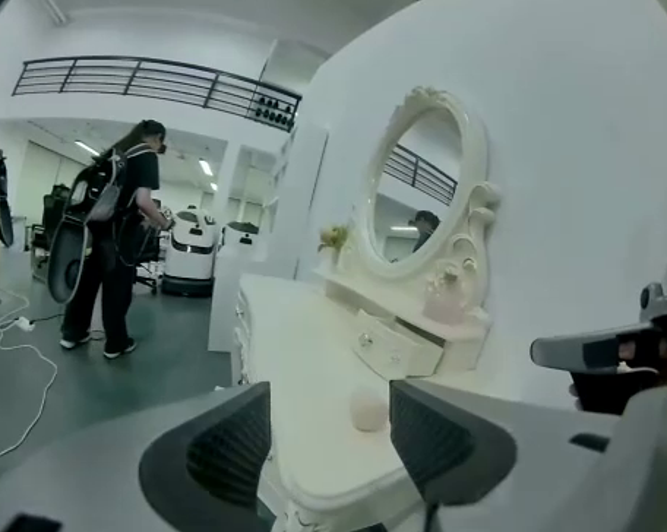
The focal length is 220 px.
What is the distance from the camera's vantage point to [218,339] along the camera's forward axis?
146.7cm

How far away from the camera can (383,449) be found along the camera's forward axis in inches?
7.01

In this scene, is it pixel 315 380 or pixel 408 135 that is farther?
pixel 408 135

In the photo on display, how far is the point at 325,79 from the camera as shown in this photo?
223.2cm

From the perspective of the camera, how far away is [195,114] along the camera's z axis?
2.786 m

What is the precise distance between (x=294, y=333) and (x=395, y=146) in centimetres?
82.4

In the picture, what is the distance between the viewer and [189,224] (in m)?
2.409

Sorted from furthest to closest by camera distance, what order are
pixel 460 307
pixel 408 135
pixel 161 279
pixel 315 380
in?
pixel 161 279, pixel 408 135, pixel 460 307, pixel 315 380

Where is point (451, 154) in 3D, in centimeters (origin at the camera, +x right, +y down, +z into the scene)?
(34.9, -33.7, 57.9)

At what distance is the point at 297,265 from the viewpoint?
1.656 m

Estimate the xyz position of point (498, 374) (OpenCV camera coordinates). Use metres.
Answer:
(0.346, 0.224, 0.368)

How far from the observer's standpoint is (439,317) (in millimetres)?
414

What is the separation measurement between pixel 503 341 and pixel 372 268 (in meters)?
0.467

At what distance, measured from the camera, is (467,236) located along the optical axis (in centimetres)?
46.5

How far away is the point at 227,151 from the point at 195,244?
1678 millimetres

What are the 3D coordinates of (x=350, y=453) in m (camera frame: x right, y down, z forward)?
(0.016, 0.177, 0.167)

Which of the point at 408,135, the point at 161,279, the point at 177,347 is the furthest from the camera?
the point at 161,279

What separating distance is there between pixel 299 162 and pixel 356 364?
1586 millimetres

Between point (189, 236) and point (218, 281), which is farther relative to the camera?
point (189, 236)

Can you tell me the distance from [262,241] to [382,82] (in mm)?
1478

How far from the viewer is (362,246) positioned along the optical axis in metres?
0.851

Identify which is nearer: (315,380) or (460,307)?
(315,380)

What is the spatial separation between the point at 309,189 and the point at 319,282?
3.278ft
